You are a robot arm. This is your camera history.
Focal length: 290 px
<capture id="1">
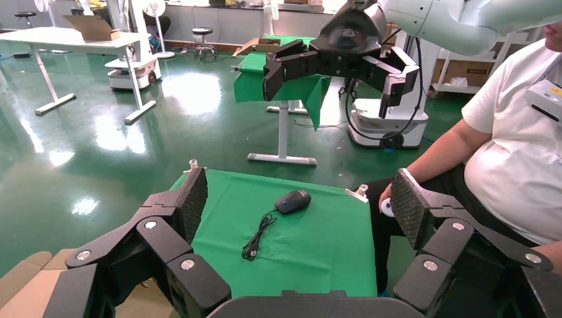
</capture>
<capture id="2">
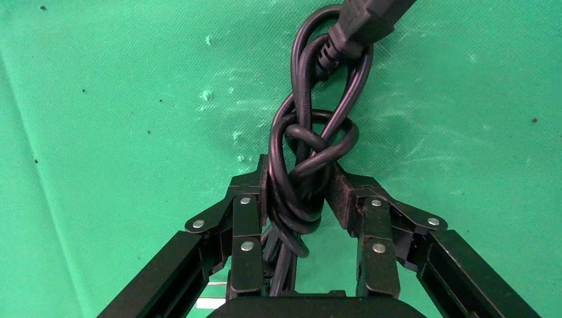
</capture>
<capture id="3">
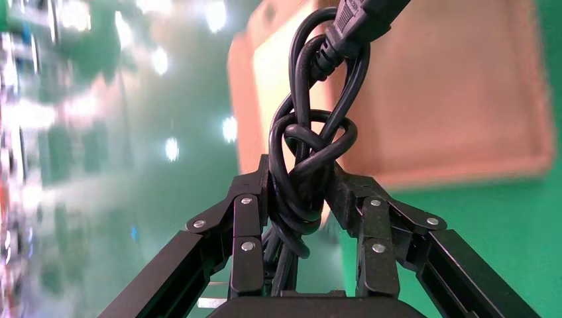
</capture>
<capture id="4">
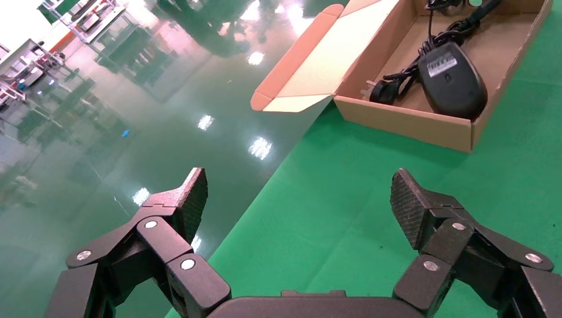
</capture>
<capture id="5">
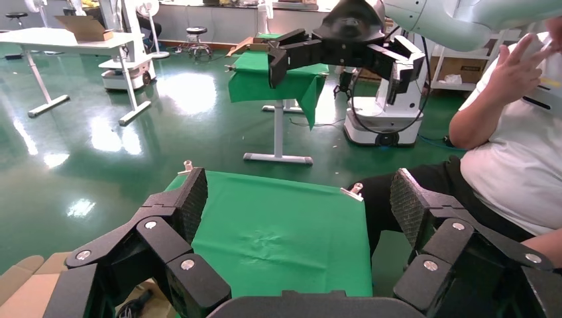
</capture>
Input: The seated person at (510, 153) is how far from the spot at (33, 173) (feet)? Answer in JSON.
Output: {"value_ft": 10.0}
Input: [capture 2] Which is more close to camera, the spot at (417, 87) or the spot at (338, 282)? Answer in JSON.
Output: {"value": "spot at (417, 87)"}
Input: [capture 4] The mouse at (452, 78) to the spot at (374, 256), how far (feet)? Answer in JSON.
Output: {"value_ft": 0.8}
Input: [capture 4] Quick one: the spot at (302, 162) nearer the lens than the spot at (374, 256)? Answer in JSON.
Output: {"value": false}
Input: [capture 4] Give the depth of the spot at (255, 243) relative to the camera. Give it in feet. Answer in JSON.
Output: {"value_ft": 1.4}
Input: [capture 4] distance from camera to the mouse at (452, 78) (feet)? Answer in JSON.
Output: {"value_ft": 1.1}
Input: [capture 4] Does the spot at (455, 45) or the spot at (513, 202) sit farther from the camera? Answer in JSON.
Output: {"value": "spot at (455, 45)"}
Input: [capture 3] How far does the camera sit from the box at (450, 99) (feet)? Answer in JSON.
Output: {"value_ft": 1.0}
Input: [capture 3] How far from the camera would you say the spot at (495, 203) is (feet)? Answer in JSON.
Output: {"value_ft": 1.0}
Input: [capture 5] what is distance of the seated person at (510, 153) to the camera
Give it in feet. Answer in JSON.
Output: {"value_ft": 2.2}
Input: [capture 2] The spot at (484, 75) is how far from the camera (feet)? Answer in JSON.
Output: {"value_ft": 0.6}
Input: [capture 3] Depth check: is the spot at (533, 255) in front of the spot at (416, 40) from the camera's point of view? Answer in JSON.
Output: {"value": true}
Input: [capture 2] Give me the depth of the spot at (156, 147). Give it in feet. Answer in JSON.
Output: {"value_ft": 0.7}
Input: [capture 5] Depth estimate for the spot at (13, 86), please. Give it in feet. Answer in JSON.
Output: {"value_ft": 12.2}
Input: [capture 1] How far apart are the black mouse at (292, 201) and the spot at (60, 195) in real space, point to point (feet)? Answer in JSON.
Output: {"value_ft": 7.0}
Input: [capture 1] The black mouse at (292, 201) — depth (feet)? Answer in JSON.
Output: {"value_ft": 2.6}
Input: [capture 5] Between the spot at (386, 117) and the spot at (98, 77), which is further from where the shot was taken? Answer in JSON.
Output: {"value": "spot at (98, 77)"}
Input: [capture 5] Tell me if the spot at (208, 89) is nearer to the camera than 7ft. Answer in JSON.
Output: {"value": false}
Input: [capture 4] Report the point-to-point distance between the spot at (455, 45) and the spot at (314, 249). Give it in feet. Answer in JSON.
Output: {"value_ft": 1.0}
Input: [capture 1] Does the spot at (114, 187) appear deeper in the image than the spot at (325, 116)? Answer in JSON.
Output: {"value": false}
